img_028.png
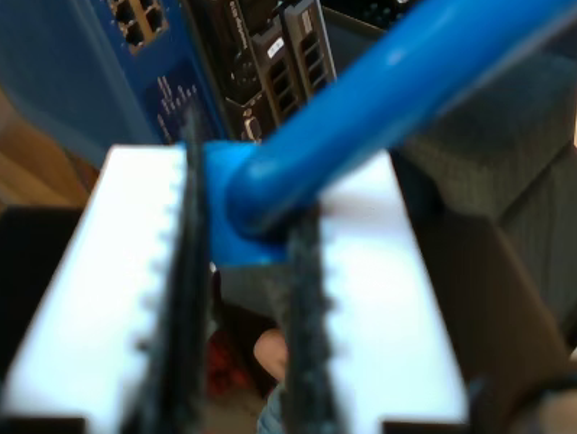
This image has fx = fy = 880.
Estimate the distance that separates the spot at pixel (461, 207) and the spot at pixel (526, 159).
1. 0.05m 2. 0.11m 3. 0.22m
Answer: 2
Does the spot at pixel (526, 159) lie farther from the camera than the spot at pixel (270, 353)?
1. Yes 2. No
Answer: 2
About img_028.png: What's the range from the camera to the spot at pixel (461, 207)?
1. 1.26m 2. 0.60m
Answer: 1
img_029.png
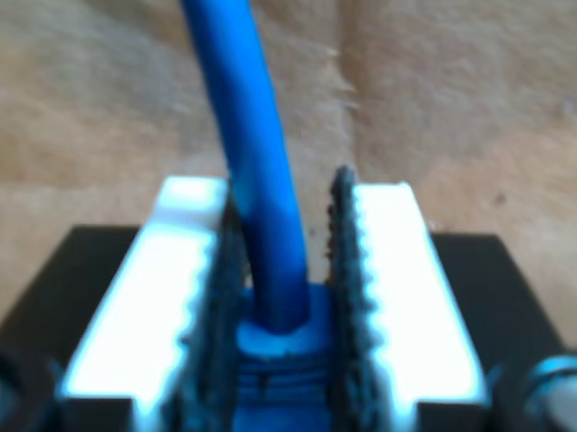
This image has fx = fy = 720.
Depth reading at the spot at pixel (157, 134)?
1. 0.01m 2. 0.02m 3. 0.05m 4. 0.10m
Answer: 4
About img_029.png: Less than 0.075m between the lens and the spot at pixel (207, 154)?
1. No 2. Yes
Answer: 1
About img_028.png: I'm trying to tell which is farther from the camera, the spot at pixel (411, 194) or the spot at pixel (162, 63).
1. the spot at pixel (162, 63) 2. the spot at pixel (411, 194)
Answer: 2
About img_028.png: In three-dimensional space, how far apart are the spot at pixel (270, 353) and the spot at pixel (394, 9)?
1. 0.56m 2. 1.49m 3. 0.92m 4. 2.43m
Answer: 4
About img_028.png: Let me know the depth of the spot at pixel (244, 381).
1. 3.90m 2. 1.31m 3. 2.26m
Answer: 1
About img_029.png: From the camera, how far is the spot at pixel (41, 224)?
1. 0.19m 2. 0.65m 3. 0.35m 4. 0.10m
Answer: 4
